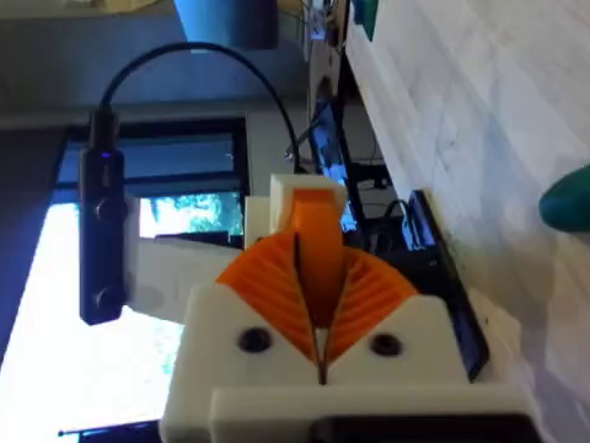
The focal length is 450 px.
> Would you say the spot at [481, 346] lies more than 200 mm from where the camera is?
Yes.
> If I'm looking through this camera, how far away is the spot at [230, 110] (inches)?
159.9 in.
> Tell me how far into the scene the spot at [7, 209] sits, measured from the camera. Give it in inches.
130.9 in.
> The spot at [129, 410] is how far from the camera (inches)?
106.8 in.
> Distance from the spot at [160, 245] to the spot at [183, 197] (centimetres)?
345.7 cm.
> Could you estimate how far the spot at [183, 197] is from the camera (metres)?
3.699 m.
